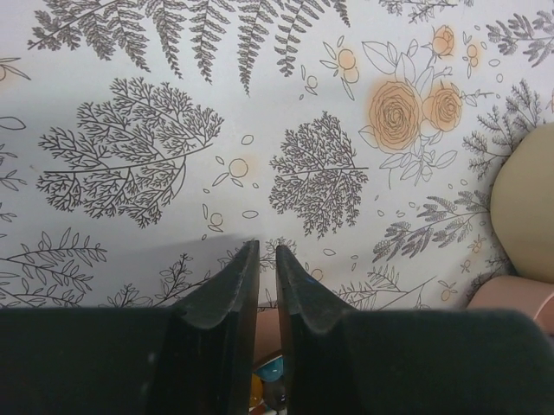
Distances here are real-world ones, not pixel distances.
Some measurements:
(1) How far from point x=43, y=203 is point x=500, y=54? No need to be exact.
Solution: About 28 centimetres apart.
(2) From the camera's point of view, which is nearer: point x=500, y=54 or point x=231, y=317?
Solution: Closer: point x=231, y=317
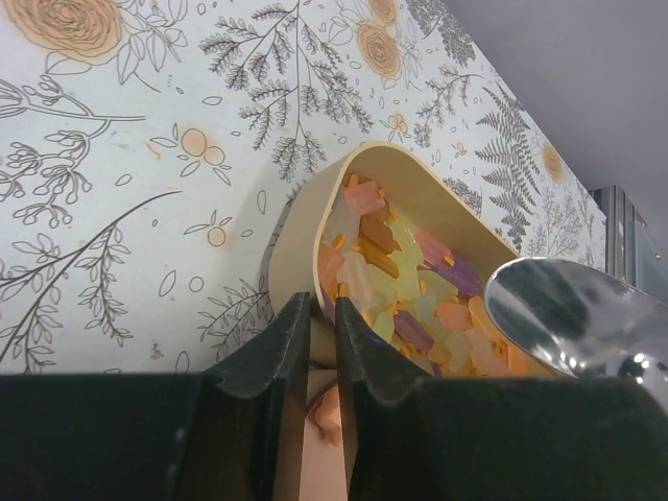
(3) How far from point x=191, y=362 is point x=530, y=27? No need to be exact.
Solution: About 40 centimetres apart.
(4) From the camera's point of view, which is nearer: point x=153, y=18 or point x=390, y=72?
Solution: Closer: point x=153, y=18
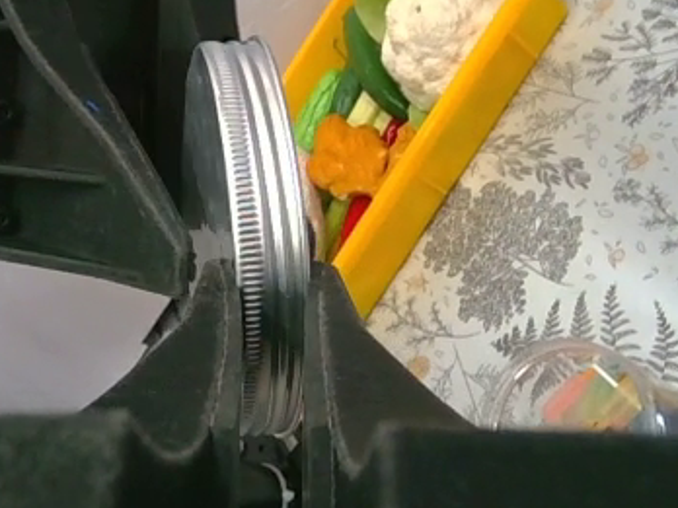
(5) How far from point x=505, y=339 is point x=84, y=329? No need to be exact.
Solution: About 48 centimetres apart.
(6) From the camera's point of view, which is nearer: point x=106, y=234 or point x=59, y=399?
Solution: Closer: point x=106, y=234
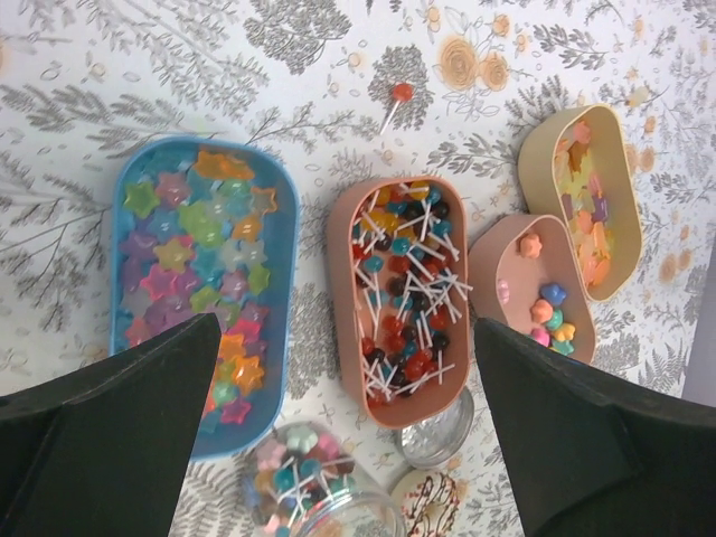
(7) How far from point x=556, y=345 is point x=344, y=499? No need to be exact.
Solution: About 29 centimetres apart.
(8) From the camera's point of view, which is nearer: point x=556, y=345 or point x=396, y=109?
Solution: Closer: point x=396, y=109
